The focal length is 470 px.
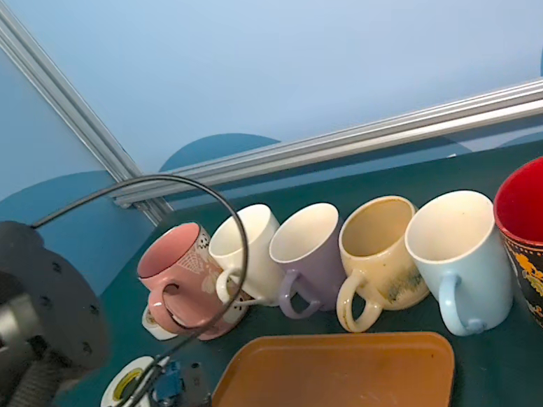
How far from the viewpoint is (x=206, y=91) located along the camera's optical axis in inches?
30.71

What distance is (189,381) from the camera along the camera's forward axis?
0.309 m

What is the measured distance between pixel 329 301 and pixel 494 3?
14.59 inches

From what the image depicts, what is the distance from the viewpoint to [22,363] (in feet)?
0.787

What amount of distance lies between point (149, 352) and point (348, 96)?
1.373 feet

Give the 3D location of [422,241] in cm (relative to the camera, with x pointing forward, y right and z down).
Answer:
(41.4, 14.0, 3.2)

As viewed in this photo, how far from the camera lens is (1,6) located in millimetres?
841

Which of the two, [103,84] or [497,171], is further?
[103,84]

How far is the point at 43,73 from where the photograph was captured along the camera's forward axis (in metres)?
0.875

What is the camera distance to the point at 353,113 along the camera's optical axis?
2.244ft

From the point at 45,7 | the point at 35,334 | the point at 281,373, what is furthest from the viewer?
the point at 45,7

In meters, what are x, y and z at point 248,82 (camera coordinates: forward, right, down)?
(0.735, -0.027, -0.169)

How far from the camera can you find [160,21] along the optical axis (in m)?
0.733

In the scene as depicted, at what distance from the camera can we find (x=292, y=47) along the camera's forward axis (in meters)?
0.662

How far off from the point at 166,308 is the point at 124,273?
361mm

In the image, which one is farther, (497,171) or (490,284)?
(497,171)

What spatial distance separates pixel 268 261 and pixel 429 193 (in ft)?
0.735

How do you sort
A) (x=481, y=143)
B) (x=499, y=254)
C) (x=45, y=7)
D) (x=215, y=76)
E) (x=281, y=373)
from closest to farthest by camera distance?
1. (x=499, y=254)
2. (x=281, y=373)
3. (x=481, y=143)
4. (x=215, y=76)
5. (x=45, y=7)

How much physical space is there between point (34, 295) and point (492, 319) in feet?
1.109

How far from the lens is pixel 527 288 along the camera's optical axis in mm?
343

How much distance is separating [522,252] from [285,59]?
0.454 metres

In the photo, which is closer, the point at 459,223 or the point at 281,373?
the point at 459,223

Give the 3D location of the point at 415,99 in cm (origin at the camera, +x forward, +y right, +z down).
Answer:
(62.3, 19.9, -13.5)
